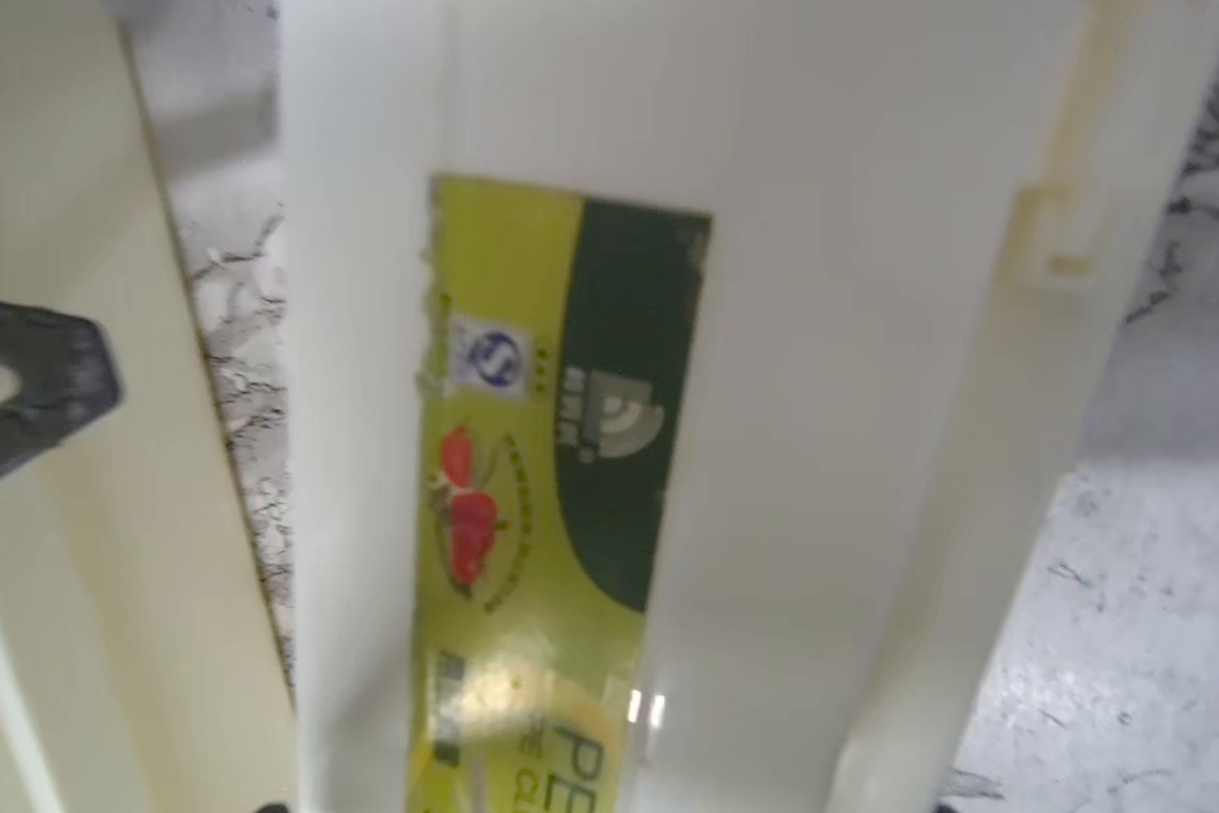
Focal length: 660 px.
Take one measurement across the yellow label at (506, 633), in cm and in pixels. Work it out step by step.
Actual size ≈ 2.9 cm
Edge pixels: (414, 629), (642, 641)
Size in pixels = sqrt((642 - 414)^2 + (641 - 629)^2) = 228 px
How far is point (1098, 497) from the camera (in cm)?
13.5
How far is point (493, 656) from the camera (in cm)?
8.1
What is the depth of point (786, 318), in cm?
6.3
